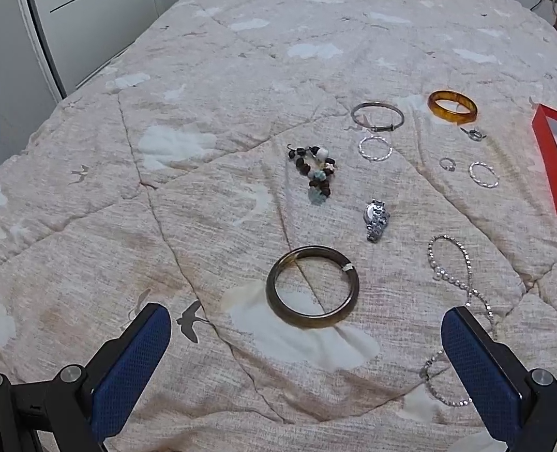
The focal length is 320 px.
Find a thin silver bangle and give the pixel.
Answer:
(377,115)

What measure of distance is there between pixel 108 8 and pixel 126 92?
32.31 inches

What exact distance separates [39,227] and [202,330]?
0.861ft

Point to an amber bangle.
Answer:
(452, 107)

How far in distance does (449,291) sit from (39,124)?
43.20 inches

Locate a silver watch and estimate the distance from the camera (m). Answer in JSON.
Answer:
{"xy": [375, 220], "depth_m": 0.292}

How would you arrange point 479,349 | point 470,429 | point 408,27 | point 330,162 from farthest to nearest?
point 408,27
point 330,162
point 470,429
point 479,349

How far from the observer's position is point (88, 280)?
0.272 meters

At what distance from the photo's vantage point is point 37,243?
11.91 inches

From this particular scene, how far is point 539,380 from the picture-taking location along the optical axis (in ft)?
0.173

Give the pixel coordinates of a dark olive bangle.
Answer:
[312,288]

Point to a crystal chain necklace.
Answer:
(454, 271)

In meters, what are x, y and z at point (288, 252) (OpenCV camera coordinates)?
(0.009, 0.023, 0.281)

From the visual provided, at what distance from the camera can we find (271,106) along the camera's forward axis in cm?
39.5

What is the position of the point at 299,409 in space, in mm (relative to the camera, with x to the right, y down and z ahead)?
(13, 136, 206)

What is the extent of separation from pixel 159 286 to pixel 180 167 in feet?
0.481

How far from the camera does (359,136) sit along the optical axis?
356mm

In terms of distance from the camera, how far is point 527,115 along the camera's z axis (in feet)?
1.218

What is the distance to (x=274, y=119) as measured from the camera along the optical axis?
37.9 cm

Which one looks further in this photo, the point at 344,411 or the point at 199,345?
the point at 199,345

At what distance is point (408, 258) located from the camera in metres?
0.265

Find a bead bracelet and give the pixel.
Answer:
[316,172]
